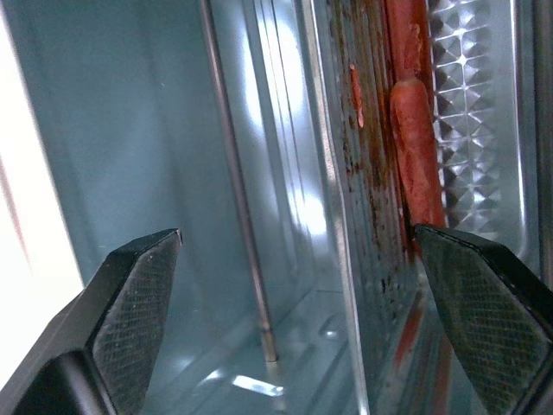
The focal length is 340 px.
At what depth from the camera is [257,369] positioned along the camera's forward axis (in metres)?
0.193

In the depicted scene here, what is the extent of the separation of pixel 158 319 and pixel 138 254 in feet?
0.057

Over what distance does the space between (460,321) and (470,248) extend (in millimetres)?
18

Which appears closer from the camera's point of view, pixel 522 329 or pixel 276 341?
pixel 522 329

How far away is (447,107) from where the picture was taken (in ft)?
0.714

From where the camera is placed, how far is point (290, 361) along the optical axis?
7.55 inches

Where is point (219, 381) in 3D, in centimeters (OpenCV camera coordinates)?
(-3.1, 10.0, 19.3)

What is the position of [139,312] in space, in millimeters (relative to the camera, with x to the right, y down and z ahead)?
(-28, 22, 71)

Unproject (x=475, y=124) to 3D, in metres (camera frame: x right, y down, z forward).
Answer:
(0.126, -0.051, 0.212)

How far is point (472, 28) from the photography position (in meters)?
0.199

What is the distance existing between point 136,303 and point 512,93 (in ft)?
0.747

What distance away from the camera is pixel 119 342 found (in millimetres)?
63

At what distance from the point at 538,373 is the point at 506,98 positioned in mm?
193

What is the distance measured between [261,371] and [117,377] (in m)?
0.144

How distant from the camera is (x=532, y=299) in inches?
2.46

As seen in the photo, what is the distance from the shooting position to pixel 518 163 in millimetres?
206

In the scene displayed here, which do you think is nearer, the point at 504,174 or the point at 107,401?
the point at 107,401

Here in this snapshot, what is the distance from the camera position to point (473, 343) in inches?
2.90

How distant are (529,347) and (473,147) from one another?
18.7 centimetres

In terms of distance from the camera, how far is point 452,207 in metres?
0.232

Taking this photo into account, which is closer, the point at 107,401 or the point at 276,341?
the point at 107,401
